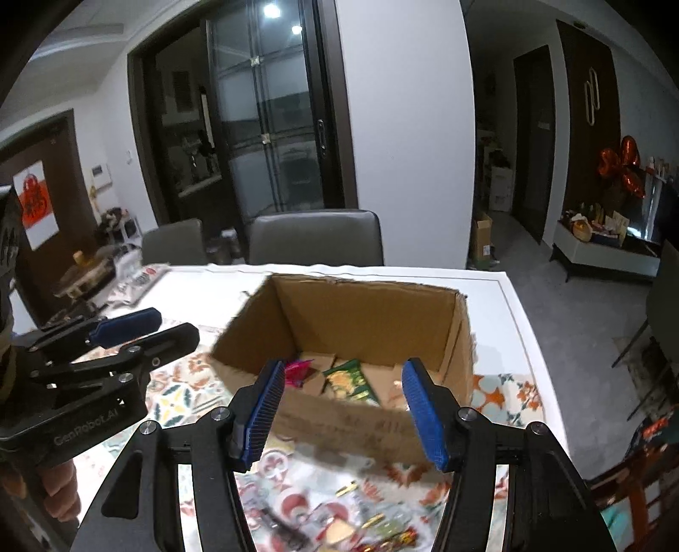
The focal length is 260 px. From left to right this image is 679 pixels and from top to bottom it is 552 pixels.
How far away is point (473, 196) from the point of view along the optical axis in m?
1.133

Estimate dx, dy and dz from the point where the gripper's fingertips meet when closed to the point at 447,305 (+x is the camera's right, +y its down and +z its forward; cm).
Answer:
(11.2, -2.2, 14.0)

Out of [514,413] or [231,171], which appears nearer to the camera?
[514,413]

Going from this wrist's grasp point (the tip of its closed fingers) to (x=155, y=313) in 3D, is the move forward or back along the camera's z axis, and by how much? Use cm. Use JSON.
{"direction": "forward", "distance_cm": 2.1}

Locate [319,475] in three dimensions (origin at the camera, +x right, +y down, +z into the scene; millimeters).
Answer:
(-28, 212, 249)

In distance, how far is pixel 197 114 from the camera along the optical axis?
2.037m

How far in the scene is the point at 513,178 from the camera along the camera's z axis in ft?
8.301

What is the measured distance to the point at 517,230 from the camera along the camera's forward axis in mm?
2363

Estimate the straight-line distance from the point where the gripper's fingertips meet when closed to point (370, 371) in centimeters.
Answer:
24.4

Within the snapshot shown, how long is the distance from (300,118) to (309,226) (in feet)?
2.993

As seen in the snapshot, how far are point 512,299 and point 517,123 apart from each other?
10.386 ft

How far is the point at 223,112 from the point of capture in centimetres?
117.2

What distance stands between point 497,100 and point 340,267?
3.568 meters

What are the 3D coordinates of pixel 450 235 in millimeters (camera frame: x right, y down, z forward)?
(563, -299, 1283)

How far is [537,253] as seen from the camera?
1939mm

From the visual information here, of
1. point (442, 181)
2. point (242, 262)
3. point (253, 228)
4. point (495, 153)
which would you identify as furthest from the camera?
point (495, 153)

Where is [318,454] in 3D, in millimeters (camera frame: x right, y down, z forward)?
(-30, 196, 272)

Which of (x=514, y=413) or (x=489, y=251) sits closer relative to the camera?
(x=514, y=413)

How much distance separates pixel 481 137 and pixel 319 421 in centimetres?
388.7

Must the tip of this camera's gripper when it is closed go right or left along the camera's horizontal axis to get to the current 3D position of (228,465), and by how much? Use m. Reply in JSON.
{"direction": "left", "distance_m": 0.033}

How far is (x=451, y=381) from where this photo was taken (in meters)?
0.251

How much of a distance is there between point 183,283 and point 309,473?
635mm

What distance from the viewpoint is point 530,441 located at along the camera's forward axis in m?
0.053

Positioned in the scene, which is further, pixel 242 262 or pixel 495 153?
pixel 495 153

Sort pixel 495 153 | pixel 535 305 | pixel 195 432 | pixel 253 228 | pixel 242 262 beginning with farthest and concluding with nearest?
pixel 495 153 > pixel 242 262 > pixel 535 305 > pixel 253 228 > pixel 195 432

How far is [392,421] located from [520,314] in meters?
0.394

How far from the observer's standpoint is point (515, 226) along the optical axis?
2.445 meters
